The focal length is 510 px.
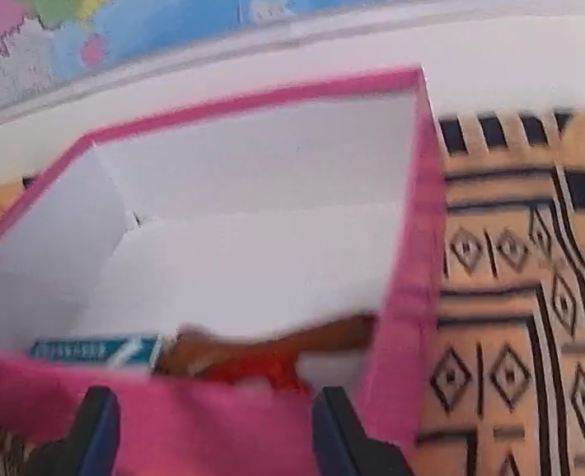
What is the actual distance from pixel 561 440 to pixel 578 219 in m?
0.168

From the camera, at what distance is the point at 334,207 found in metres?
0.393

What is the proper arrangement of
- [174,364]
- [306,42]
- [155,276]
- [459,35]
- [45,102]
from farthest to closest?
[45,102]
[155,276]
[306,42]
[459,35]
[174,364]

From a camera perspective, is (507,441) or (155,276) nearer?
(507,441)

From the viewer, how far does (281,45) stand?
377 millimetres

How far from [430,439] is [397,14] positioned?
275 millimetres

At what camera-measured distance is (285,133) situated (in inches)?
14.28

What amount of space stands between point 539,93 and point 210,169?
10.34 inches

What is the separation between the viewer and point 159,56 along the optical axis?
0.416 m

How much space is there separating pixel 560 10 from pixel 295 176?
23.6 cm

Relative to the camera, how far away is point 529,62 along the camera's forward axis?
31.7cm

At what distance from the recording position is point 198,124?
0.379m

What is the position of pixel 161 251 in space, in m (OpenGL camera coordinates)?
(-0.112, -0.011, -0.423)

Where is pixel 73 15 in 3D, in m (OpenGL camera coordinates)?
(-0.197, 0.214, -0.413)

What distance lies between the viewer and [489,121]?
1.084ft

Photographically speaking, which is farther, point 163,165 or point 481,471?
point 163,165

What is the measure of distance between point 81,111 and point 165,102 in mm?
108

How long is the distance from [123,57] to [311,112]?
20.3cm

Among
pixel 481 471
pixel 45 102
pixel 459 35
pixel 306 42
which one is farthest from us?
pixel 45 102

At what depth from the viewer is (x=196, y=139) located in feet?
1.274

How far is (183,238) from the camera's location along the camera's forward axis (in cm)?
42.9

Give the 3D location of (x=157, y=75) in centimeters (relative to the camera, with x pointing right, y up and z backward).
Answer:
(-11.7, 14.8, -43.1)
